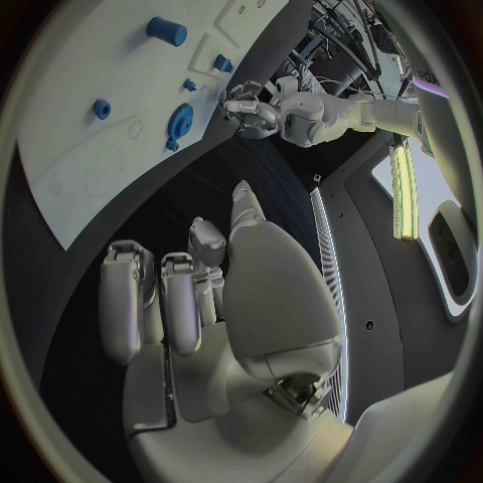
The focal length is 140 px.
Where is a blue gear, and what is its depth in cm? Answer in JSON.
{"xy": [180, 123], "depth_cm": 19.8}
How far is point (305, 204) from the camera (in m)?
2.158
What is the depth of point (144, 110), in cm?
12.1
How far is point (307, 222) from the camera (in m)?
1.950
